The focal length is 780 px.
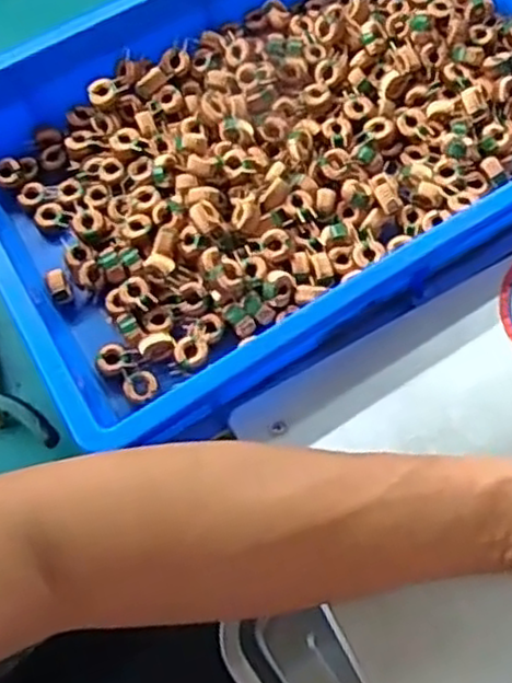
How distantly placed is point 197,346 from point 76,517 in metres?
0.15

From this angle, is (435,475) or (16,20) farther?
(16,20)

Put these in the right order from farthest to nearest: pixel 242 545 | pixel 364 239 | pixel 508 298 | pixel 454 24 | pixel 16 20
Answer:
1. pixel 16 20
2. pixel 454 24
3. pixel 364 239
4. pixel 508 298
5. pixel 242 545

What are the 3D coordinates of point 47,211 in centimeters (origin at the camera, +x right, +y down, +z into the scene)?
(-14.6, -9.1, 54.5)

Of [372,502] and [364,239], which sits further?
[364,239]

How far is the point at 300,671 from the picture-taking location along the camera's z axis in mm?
549

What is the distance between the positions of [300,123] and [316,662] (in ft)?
1.23

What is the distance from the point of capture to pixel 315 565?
375 millimetres

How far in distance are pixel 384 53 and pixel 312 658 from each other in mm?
433

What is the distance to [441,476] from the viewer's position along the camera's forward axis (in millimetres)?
372

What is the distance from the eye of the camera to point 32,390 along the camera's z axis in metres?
0.52

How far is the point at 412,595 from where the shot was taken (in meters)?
0.41

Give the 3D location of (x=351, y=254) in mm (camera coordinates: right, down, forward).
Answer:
(63, -57, 506)

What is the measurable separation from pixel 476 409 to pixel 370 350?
68mm

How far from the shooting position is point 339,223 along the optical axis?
509mm

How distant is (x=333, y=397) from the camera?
0.45 m

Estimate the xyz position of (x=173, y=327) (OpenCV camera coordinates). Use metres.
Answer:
(-0.052, -0.009, 0.498)

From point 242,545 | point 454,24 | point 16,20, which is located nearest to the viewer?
point 242,545

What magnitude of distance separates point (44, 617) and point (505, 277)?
309mm

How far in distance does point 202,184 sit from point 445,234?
17.5 cm

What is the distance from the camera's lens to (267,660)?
54.7 cm

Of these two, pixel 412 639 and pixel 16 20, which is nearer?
pixel 412 639

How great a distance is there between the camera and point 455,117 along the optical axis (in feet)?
1.75
